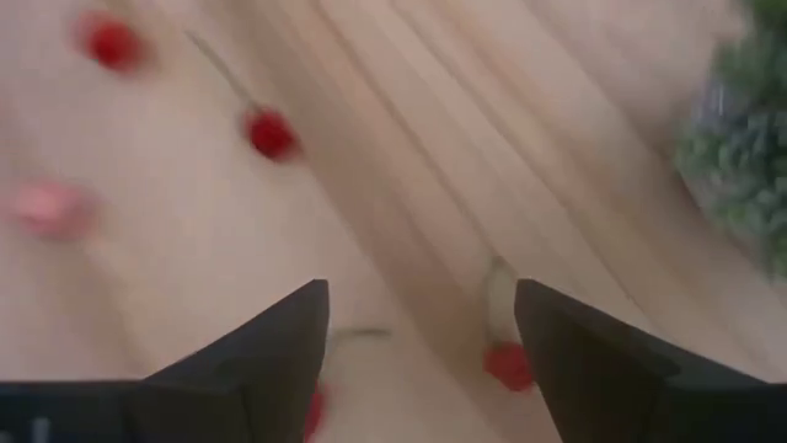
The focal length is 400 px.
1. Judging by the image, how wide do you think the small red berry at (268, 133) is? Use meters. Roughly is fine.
about 0.02 m
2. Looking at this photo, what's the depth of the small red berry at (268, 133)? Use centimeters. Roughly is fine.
about 19 cm
